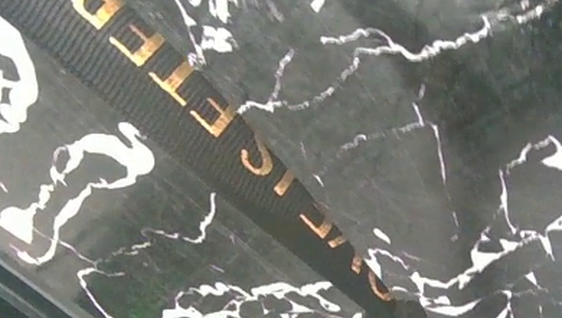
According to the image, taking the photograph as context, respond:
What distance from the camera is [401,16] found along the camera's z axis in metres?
0.145

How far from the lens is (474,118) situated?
5.95 inches

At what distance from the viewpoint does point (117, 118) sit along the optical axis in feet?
0.671

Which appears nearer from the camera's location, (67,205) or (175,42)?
(175,42)

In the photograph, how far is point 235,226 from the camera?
0.211 m

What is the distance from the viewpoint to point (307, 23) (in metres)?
0.157

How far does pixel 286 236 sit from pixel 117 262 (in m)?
0.080

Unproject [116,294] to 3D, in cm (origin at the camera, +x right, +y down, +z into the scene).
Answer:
(-6.6, 5.5, 26.5)

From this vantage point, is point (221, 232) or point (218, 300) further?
point (218, 300)

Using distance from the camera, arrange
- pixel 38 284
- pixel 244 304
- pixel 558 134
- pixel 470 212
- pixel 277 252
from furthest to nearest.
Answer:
pixel 38 284, pixel 244 304, pixel 277 252, pixel 470 212, pixel 558 134

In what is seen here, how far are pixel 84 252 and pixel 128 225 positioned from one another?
0.033 m

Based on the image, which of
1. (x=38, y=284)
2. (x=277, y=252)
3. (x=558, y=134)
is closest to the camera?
(x=558, y=134)

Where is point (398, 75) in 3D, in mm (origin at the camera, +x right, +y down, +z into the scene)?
(29, -21, 154)

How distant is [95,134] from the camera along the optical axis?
0.699 feet

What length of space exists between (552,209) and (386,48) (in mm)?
60

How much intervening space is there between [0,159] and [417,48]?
16.1 centimetres

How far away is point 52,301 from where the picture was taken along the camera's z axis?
0.290m

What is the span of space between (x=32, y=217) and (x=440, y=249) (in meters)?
0.158

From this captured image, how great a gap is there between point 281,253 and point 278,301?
0.083ft

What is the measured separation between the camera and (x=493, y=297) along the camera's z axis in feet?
0.596

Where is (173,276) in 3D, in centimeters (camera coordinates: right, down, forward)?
(-3.9, 4.5, 24.2)

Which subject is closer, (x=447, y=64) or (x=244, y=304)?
(x=447, y=64)

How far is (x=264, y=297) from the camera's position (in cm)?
22.8
